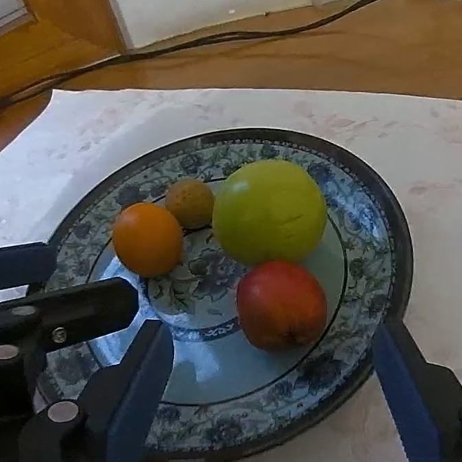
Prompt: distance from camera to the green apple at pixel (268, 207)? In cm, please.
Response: About 15.9 centimetres from the camera.

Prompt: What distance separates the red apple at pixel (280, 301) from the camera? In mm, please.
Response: About 139 millimetres from the camera.

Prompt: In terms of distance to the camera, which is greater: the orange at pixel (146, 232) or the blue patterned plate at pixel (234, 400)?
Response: That would be the orange.

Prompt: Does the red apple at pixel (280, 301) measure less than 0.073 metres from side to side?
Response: yes

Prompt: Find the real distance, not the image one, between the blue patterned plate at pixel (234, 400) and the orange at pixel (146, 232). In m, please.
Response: roughly 0.079 metres

